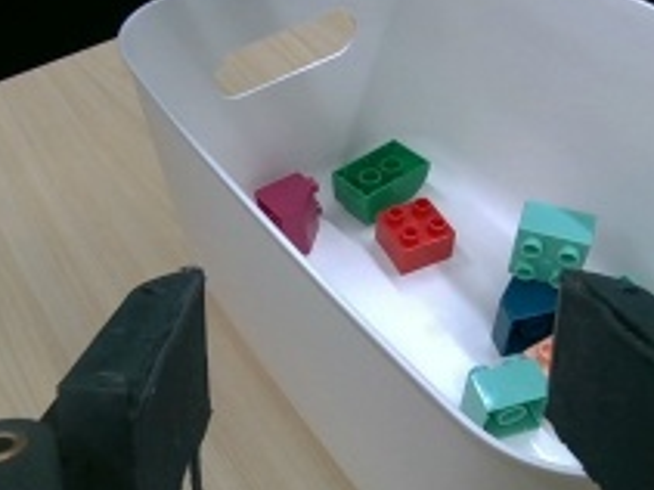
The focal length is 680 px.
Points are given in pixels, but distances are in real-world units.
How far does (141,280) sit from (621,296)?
32.3 centimetres

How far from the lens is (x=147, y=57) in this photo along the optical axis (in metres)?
0.290

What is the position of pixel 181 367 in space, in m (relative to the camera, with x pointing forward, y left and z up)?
(0.084, 0.018, -0.015)

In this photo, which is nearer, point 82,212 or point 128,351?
point 128,351

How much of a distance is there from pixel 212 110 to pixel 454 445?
0.740 feet

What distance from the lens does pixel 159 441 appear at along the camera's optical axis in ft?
0.253

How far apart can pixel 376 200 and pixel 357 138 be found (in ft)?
0.171

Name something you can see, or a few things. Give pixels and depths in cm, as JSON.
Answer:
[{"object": "maroon brick", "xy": [289, 209], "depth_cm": 36.1}, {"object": "green brick", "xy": [379, 178], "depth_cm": 38.1}, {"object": "mint brick", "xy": [553, 240], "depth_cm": 29.5}, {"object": "dark blue brick", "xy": [522, 314], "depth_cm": 30.6}]

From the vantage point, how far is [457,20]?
35.2cm

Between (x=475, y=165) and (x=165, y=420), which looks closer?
(x=165, y=420)

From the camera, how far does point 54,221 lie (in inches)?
16.22

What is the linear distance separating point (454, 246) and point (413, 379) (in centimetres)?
22.6

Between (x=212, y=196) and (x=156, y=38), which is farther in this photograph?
(x=156, y=38)

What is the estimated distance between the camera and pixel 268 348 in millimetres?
291

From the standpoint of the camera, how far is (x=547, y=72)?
0.323 m

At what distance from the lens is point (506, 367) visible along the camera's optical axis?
0.288 metres

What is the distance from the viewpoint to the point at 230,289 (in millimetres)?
298

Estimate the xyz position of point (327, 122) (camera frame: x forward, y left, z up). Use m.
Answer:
(0.388, 0.000, 0.070)
